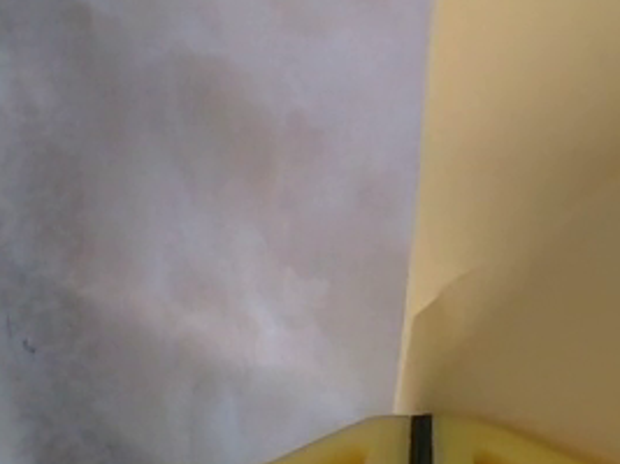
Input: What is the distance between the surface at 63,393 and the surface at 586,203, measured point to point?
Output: approx. 0.130 m
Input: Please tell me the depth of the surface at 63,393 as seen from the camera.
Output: approx. 0.181 m
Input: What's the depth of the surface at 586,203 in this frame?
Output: approx. 0.074 m
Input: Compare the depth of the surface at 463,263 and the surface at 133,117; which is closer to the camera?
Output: the surface at 463,263
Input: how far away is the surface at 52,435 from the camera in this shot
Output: approx. 0.191 m
